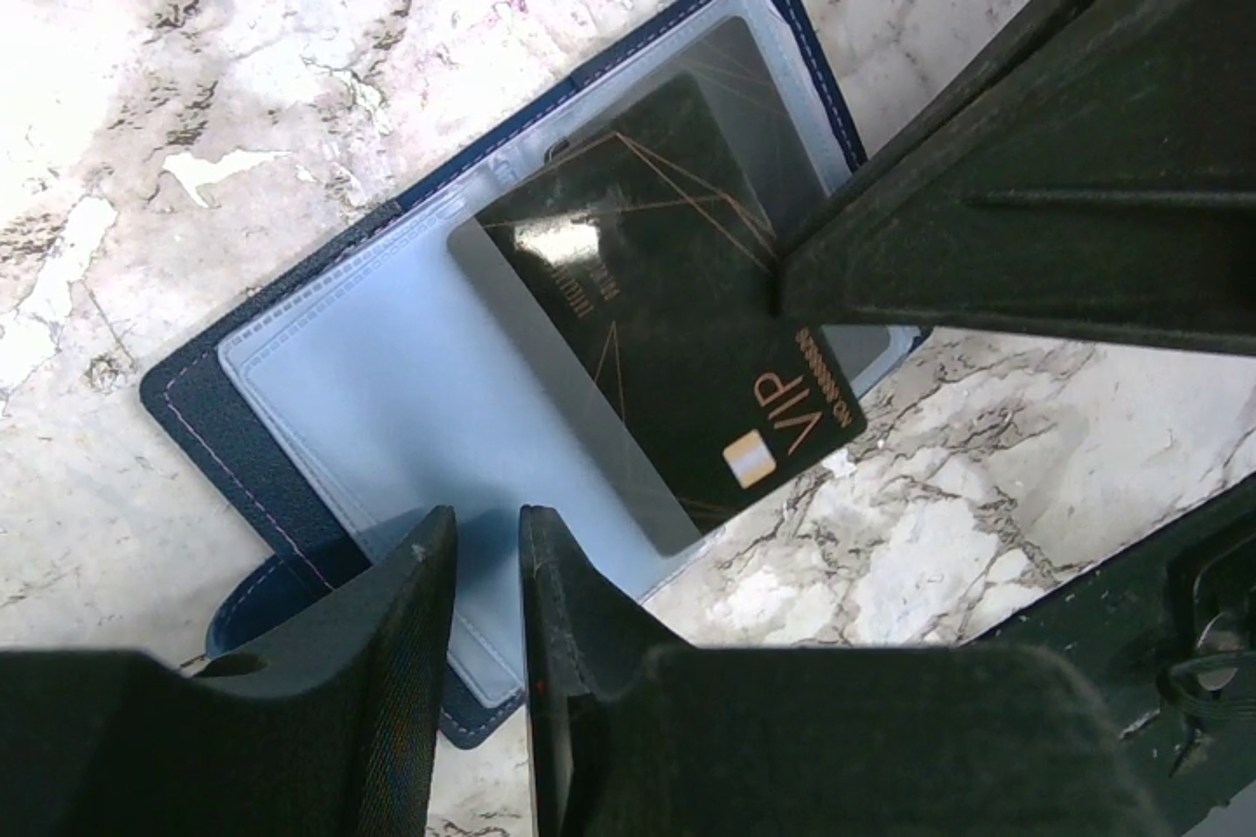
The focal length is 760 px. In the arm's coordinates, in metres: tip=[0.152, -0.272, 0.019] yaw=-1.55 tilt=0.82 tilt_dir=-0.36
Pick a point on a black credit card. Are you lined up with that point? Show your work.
Black credit card: at (667, 297)
Spot straight below the gripper: (478, 516)
Gap right in the picture: about 0.036 m
Gap up in the picture: about 0.043 m
Picture right, in the arm's axes = (cos(yaw), sin(yaw)) = (cos(-1.55), sin(-1.55)) = (0.021, -1.000)
Picture up, in the arm's axes = (-sin(yaw), cos(yaw)) = (1.000, 0.021)
Move = gap right * picture right + gap up * picture up = 0.036 * (0.021, -1.000) + 0.043 * (1.000, 0.021) = (0.044, -0.035) m
Goal = tip + move = (0.152, -0.272) + (0.044, -0.035) = (0.196, -0.307) m
Length of the move = sqrt(0.044^2 + (-0.035)^2) = 0.056 m
Lined up (within 0.02 m)? 0.056 >= 0.02, so no
